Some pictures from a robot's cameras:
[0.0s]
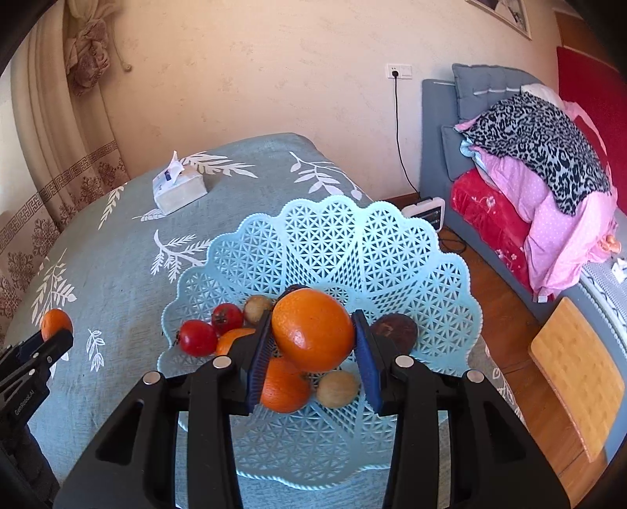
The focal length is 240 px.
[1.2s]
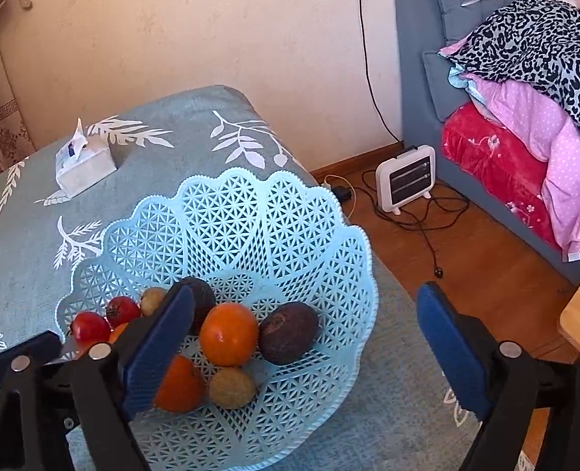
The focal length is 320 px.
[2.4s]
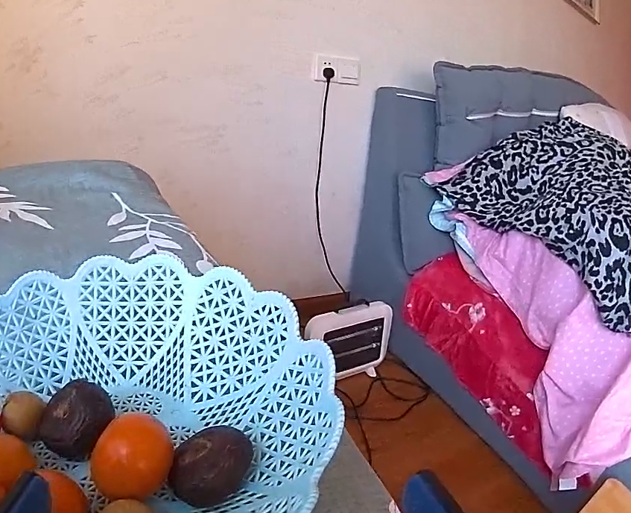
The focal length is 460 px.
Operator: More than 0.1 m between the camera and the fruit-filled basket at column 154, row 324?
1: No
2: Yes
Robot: 2
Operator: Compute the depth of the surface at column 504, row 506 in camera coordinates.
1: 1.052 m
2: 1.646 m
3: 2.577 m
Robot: 1
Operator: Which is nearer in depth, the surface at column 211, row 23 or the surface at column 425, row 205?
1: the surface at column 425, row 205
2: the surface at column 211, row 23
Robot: 2
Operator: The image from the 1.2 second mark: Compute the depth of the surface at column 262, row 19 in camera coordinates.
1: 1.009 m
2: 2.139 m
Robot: 1
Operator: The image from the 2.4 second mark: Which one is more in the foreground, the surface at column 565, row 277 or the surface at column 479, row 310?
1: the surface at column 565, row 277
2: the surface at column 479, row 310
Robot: 1
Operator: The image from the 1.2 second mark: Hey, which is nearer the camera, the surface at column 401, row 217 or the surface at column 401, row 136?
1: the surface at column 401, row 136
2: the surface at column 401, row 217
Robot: 2
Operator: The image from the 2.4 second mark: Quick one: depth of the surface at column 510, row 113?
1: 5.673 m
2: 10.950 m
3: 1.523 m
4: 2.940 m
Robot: 3
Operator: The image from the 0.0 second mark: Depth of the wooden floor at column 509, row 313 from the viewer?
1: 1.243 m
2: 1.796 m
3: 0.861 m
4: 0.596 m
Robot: 3
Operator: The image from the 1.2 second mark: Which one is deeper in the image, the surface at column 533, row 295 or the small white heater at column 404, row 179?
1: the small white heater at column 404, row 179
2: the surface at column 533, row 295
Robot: 1
